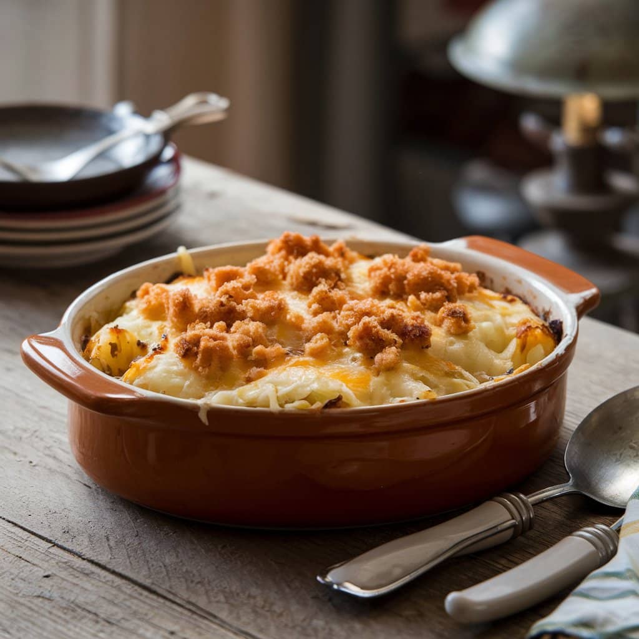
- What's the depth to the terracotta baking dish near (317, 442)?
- roughly 27.4 inches
